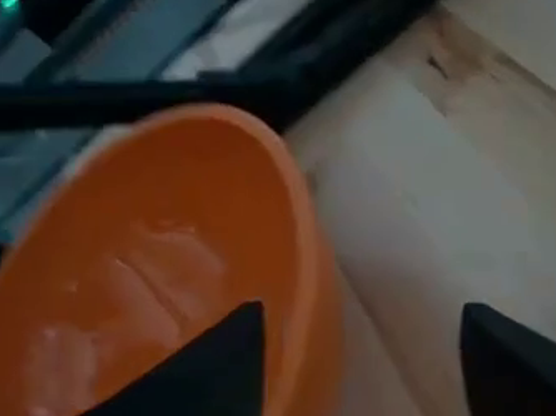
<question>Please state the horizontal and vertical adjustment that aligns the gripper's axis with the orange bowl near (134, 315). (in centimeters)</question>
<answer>10.0 cm left / 8.1 cm down</answer>
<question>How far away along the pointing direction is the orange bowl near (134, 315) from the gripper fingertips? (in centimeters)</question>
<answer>~14.1 cm</answer>
